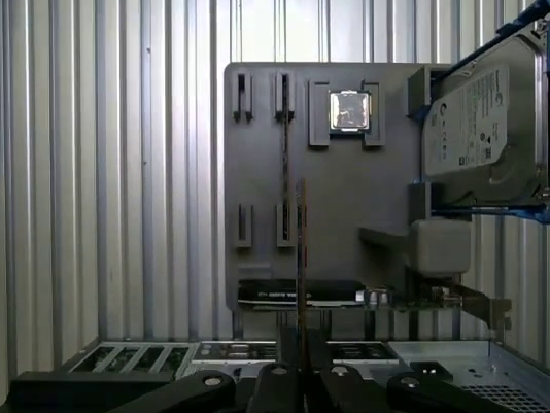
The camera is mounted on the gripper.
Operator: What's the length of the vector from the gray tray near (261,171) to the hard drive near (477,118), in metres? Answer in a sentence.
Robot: A string stretched from the gray tray near (261,171) to the hard drive near (477,118) would measure 0.169 m.
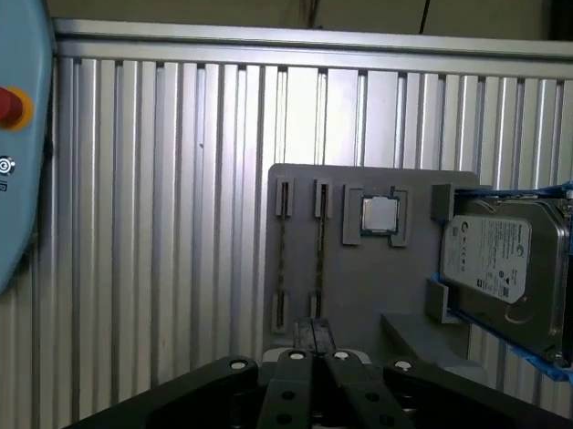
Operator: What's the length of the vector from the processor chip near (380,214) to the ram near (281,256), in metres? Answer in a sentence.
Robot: A string stretched from the processor chip near (380,214) to the ram near (281,256) would measure 0.101 m.
